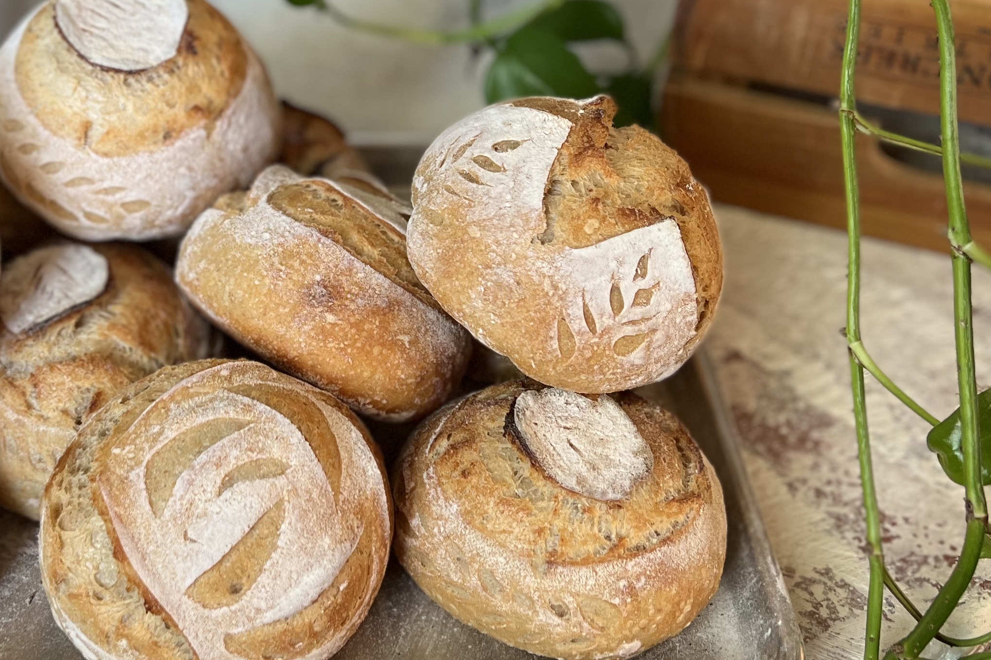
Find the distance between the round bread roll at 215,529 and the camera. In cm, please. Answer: 60.1cm
